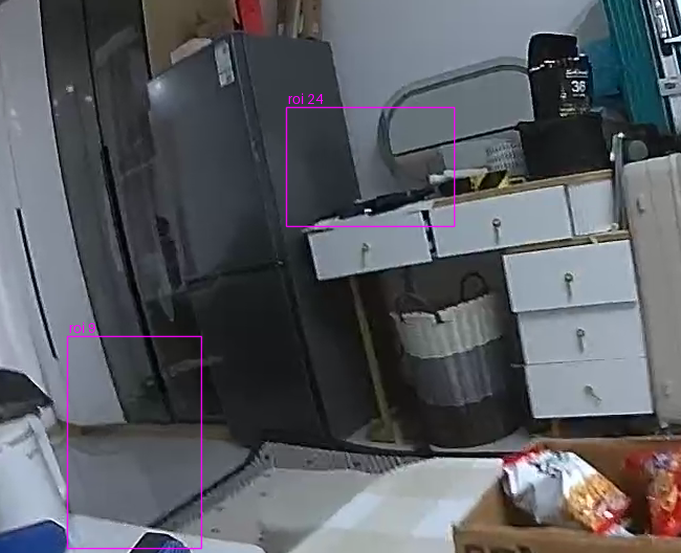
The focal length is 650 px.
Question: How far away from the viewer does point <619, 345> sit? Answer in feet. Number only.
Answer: 6.5

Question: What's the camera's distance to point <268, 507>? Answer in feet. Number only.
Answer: 7.2

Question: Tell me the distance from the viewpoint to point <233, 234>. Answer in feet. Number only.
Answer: 9.0

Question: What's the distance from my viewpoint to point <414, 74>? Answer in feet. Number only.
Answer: 9.2

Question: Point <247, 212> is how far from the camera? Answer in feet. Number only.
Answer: 8.8

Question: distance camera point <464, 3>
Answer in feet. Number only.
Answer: 8.6

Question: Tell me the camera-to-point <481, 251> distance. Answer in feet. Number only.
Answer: 7.3

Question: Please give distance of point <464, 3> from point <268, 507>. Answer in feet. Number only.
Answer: 7.2

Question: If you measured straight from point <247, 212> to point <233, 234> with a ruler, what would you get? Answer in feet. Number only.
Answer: 0.4

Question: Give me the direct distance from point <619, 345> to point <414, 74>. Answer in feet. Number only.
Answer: 5.0

